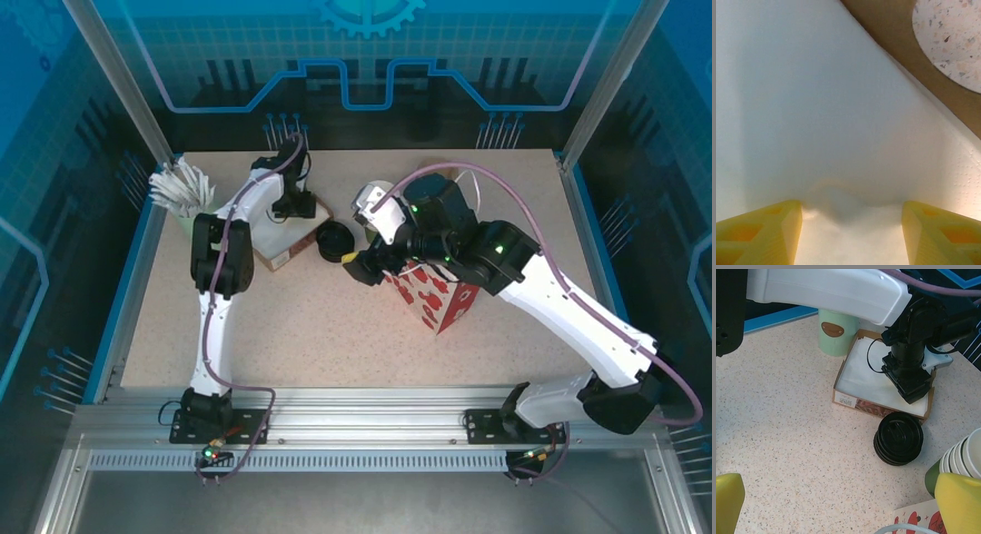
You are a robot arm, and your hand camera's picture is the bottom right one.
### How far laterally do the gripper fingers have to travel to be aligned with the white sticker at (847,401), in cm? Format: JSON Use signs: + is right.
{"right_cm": 2.3}

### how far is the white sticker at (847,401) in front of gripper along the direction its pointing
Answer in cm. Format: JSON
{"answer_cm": 36.6}

